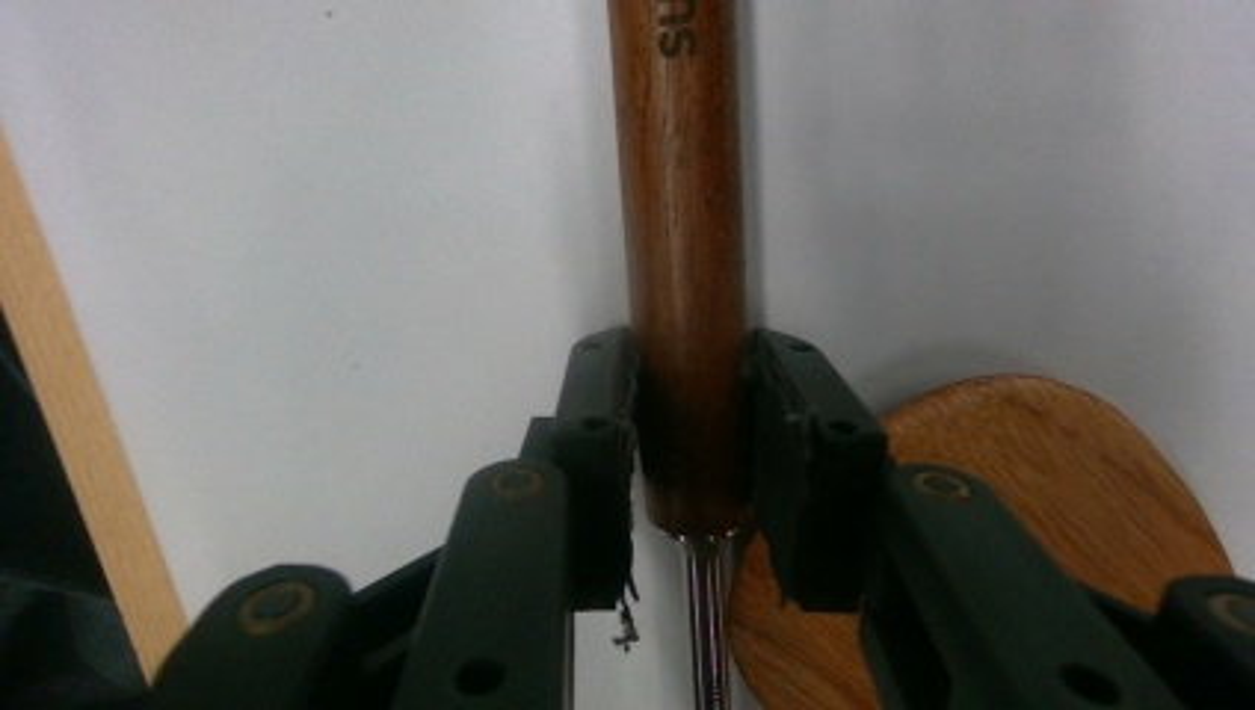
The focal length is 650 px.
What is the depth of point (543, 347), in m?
0.113
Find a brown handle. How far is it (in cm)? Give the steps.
Location: (682, 223)
Endpoints: (627, 268), (742, 264)
Apparent size = √((742 - 627)² + (268 - 264)²) = 115 px
Real size ≈ 1.5 cm
Distance from the camera = focal length × real size / apparent size = 650 × 1.5 / 115 = 8.5 cm
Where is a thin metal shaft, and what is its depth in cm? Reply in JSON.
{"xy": [708, 622], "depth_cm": 9.7}
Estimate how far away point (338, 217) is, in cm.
11.0
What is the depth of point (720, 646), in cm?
9.9
